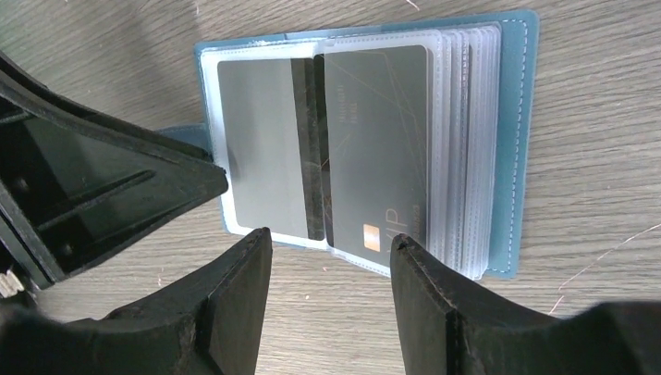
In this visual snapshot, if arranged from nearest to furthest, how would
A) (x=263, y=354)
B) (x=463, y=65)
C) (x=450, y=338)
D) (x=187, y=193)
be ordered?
(x=450, y=338)
(x=463, y=65)
(x=187, y=193)
(x=263, y=354)

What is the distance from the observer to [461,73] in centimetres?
13.4

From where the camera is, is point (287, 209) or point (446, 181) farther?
point (287, 209)

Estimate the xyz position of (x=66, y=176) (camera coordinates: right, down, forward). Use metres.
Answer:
(-0.104, -0.004, 0.158)

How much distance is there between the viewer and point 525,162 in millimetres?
154

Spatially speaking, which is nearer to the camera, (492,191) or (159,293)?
(159,293)

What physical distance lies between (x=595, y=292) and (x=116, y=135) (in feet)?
0.67

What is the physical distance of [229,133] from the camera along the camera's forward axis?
196mm

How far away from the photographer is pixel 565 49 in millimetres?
139

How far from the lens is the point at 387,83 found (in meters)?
0.14

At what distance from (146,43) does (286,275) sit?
0.497ft

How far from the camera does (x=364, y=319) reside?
0.21 meters

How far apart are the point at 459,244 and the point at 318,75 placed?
0.09 m

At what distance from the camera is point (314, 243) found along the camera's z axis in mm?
184

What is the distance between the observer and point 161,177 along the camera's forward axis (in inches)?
7.06

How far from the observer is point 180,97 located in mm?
224

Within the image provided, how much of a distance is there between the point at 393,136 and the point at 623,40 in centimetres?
8.2

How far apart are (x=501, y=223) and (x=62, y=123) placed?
0.18 metres

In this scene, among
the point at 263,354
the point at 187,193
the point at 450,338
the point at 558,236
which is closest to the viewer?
the point at 450,338

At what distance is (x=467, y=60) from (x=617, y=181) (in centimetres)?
7.2

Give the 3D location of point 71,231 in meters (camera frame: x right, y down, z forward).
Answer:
(-0.105, 0.018, 0.162)

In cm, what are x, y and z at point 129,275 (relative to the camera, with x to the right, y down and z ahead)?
(-14.9, 6.5, 29.7)

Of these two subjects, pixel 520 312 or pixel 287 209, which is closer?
pixel 520 312
